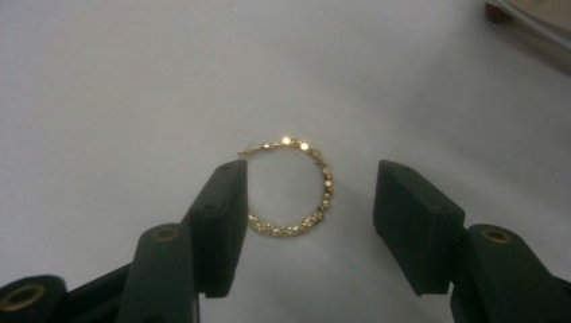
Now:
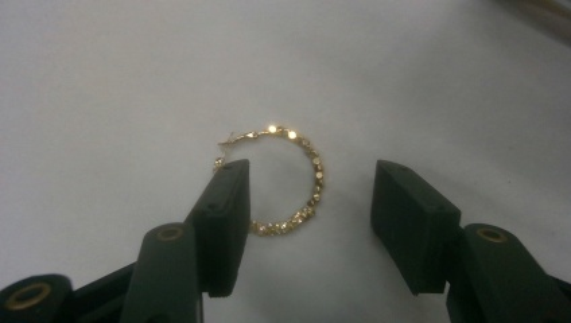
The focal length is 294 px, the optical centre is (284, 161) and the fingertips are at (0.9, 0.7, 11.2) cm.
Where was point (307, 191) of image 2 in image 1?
[317, 197]
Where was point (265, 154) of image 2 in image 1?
[280, 163]
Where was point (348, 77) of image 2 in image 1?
[355, 95]
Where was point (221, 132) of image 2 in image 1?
[239, 142]
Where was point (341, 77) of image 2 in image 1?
[349, 95]
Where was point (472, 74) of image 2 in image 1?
[469, 95]
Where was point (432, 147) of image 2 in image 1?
[432, 160]
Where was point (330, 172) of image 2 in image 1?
[338, 181]
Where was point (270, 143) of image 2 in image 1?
[284, 153]
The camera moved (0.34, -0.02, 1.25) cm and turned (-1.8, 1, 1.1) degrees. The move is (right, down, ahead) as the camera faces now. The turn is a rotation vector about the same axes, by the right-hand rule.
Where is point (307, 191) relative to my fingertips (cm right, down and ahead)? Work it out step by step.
Same point in image 1: (317, 197)
Lens distortion: small
Corrected for the turn = (317, 197) rotated by (1.8, -1, -1.1) degrees = (312, 187)
Parallax in x = 312 − 307 = 5 px, too small to triangulate
Estimated depth ≈ 11.8 cm
Right of the camera = (x − centre x) × depth / focal length = (307 − 284) × 11.8 / 294 = 0.9 cm
Down from the camera = (y − centre y) × depth / focal length = (191 − 161) × 11.8 / 294 = 1.2 cm
Offset = (right, down, depth) − fingertips = (0.9, 1.2, 11.8) − (0.9, 0.7, 11.2) = (0.0, 0.5, 0.6) cm
Would the fingertips close on that exact spot? yes
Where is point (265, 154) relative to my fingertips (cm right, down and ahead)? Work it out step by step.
Same point in image 1: (280, 163)
Lens distortion: small, but the parallax is too slight for a reliable depth
Estimated depth ≈ 12.3 cm
Right of the camera = (x − centre x) × depth / focal length = (265 − 284) × 12.3 / 294 = -0.8 cm
Down from the camera = (y − centre y) × depth / focal length = (154 − 161) × 12.3 / 294 = -0.3 cm
Offset = (right, down, depth) − fingertips = (-0.8, -0.3, 12.3) − (0.9, 0.7, 11.2) = (-1.7, -1.0, 1.1) cm
Would the fingertips close on that exact spot? maybe
